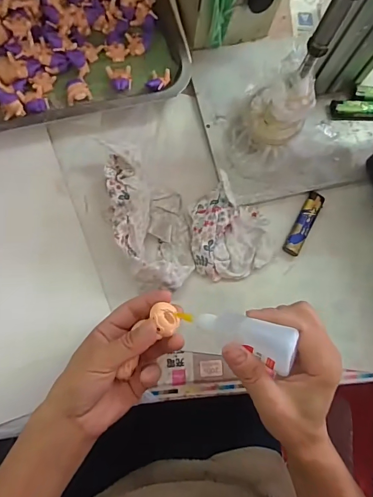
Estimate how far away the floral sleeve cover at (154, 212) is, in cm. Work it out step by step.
Edge pixels: (128, 151), (145, 284)
Actual span ≈ 14.2 cm
Apparent span = √((145 − 128)² + (284 − 151)²) = 134 px
Focal length ≈ 380 px
Distance from the camera = focal length × actual span ÷ apparent span = 380 × 14.2 ÷ 134 = 40.3 cm
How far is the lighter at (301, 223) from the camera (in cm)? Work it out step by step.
Edge pixels: (318, 193), (288, 254)
Actual span ≈ 7.8 cm
Apparent span = √((318 − 288)² + (254 − 193)²) = 68 px
Distance from the camera = focal length × actual span ÷ apparent span = 380 × 7.8 ÷ 68 = 43.6 cm
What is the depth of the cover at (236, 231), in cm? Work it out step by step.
Edge pixels: (220, 183), (220, 280)
Actual span ≈ 10.7 cm
Apparent span = 280 − 183 = 97 px
Distance from the camera = focal length × actual span ÷ apparent span = 380 × 10.7 ÷ 97 = 41.9 cm
